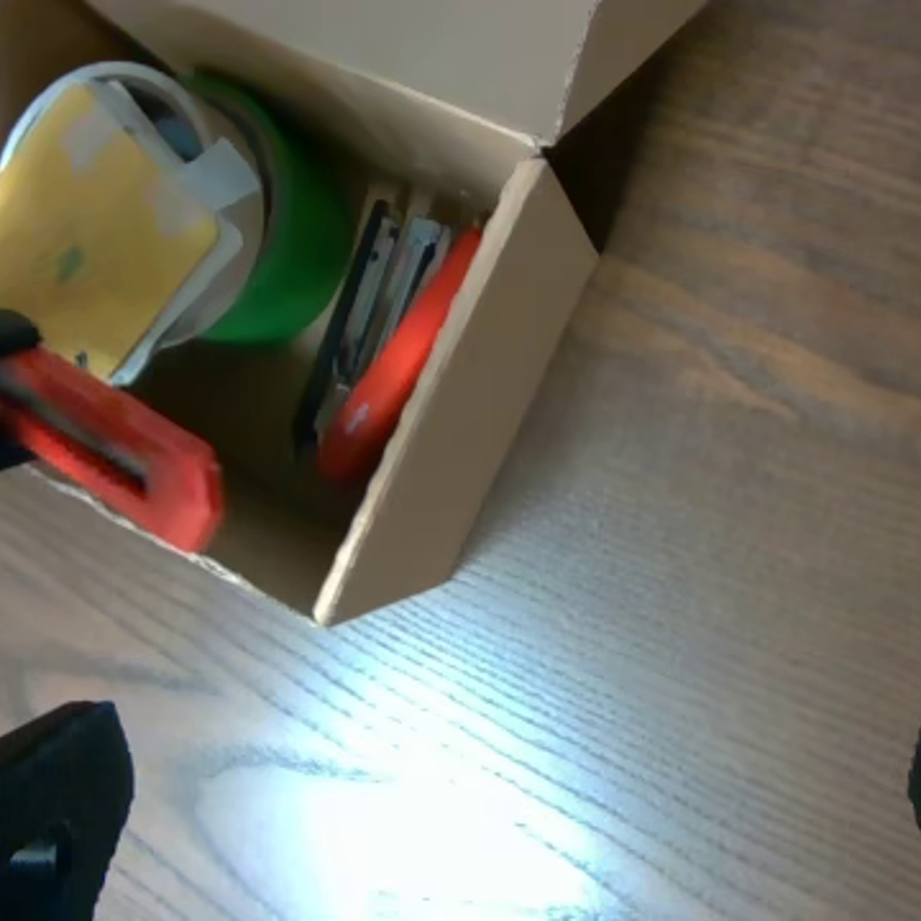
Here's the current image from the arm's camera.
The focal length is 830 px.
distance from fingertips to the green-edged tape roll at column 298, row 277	23 cm
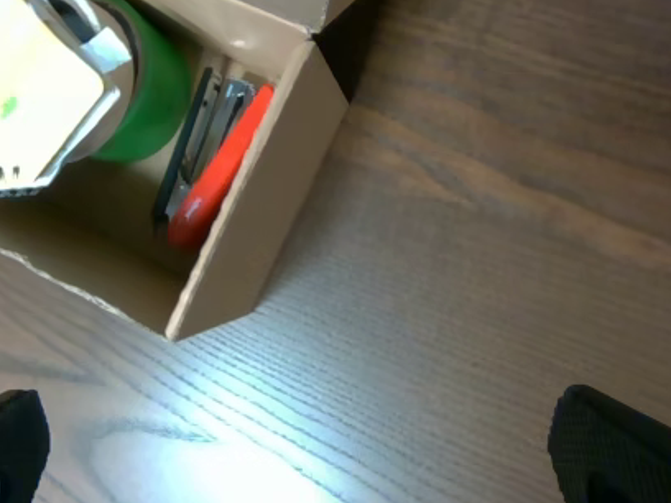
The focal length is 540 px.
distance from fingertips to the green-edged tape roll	23 cm
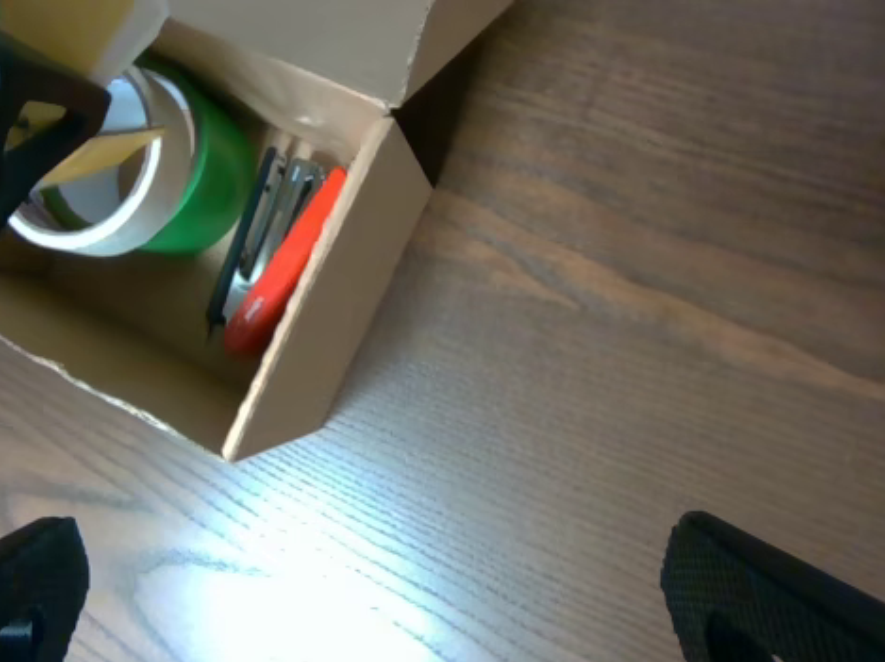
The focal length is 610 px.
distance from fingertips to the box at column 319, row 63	17 cm
